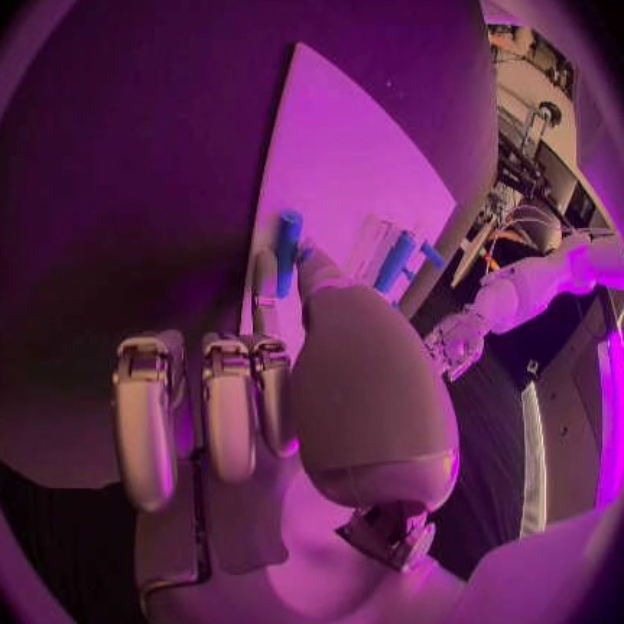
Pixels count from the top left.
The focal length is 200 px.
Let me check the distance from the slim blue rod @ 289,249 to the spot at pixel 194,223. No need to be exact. 2 inches
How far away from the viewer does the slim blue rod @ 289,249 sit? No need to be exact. 5 inches
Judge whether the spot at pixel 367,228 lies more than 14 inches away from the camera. No
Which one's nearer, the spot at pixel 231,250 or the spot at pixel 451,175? The spot at pixel 231,250
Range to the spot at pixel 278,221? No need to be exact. 5 inches
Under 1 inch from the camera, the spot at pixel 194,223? No
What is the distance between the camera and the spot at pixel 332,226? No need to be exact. 6 inches
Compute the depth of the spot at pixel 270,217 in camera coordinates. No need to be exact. 4 inches
